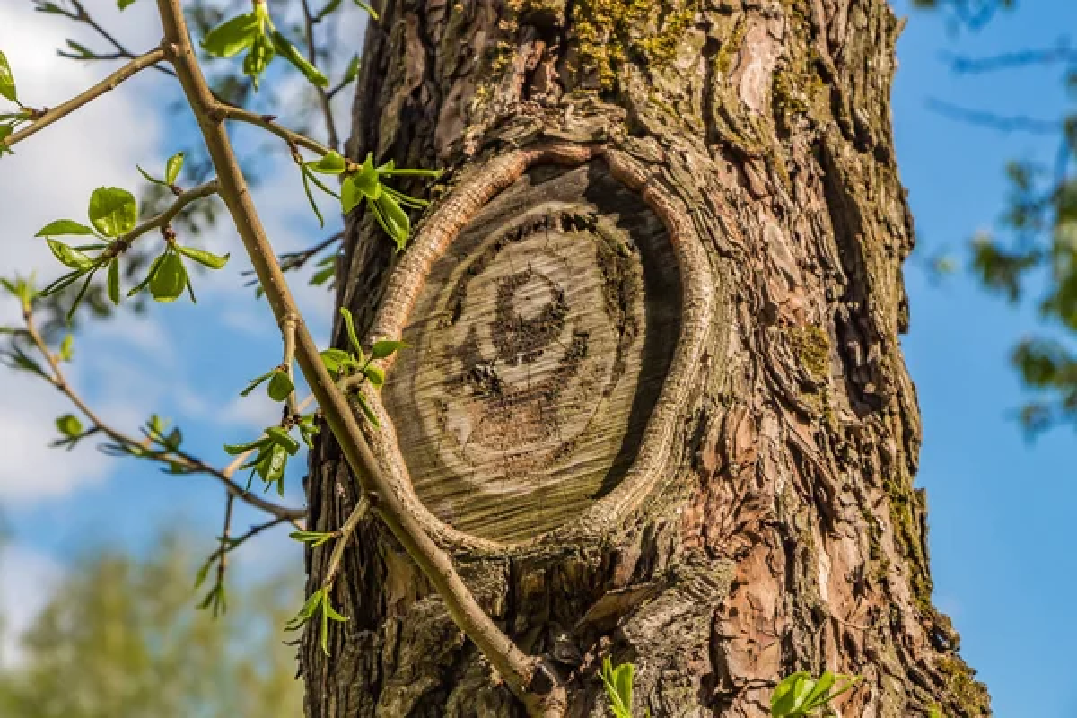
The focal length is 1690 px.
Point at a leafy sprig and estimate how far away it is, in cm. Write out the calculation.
Location: (370, 191)
Opposite edges: (302, 164), (422, 207)
Size in pixels = √((422 - 302)² + (207 - 164)²) = 127 px
True size ≈ 5.6 cm
Depth = focal length × true size / size in pixels = 1690 × 5.6 / 127 = 74.5 cm
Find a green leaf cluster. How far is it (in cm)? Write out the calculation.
Location: (359, 363)
Opposite edges: (345, 307), (376, 426)
Size in pixels = √((376 - 345)² + (426 - 307)²) = 123 px
True size ≈ 5.9 cm
Depth = focal length × true size / size in pixels = 1690 × 5.9 / 123 = 81.1 cm
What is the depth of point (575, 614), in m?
0.865
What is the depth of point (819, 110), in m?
1.075
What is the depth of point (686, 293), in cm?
92.7
